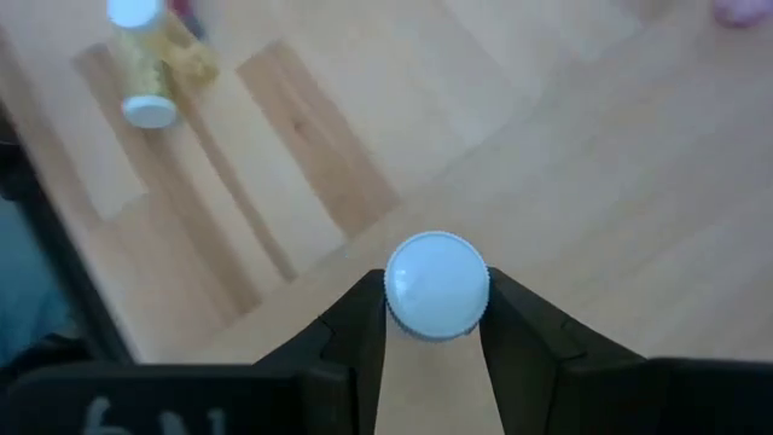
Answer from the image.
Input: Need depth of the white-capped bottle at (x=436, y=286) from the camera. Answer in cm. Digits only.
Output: 9.3
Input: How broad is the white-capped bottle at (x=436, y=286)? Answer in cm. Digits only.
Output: 2.5
